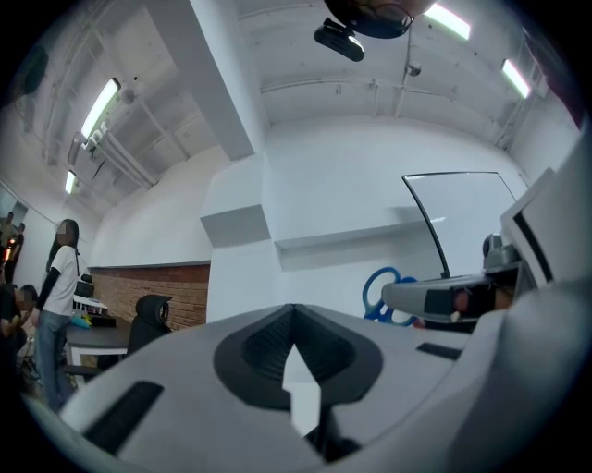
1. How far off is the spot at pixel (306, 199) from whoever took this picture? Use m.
0.877 m.
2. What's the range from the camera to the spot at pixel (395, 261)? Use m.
0.763 m.
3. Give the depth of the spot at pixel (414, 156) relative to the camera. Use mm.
949 mm.
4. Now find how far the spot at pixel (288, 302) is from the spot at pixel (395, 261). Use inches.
28.0 in.
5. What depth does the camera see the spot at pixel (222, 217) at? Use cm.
72.0 cm.
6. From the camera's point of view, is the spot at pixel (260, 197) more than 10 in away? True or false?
True.
